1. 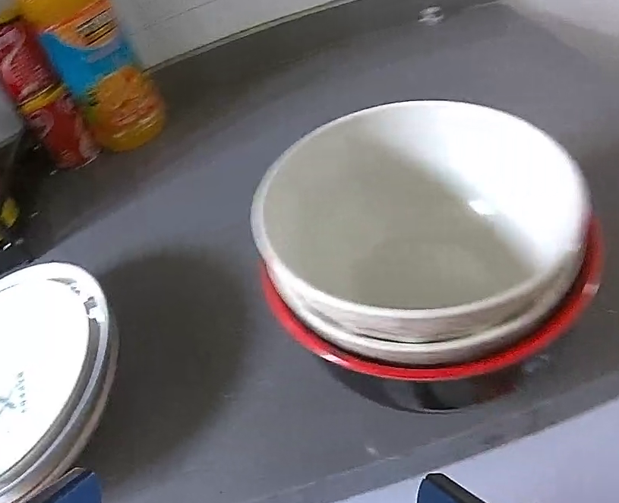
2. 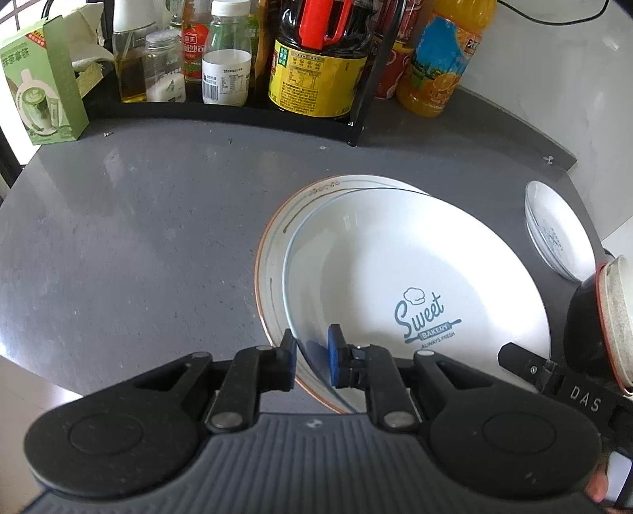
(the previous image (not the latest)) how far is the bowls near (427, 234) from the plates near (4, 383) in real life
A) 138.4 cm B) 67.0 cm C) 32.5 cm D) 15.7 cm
C
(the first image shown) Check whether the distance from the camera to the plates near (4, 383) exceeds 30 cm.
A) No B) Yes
B
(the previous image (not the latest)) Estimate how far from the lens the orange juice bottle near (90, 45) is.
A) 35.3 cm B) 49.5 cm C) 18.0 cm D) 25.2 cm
B
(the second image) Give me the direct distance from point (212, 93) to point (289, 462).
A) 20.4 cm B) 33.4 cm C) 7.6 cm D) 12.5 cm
B
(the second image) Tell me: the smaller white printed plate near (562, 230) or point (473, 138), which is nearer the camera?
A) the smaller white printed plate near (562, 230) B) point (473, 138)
A
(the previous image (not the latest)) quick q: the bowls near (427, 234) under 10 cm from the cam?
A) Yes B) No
B
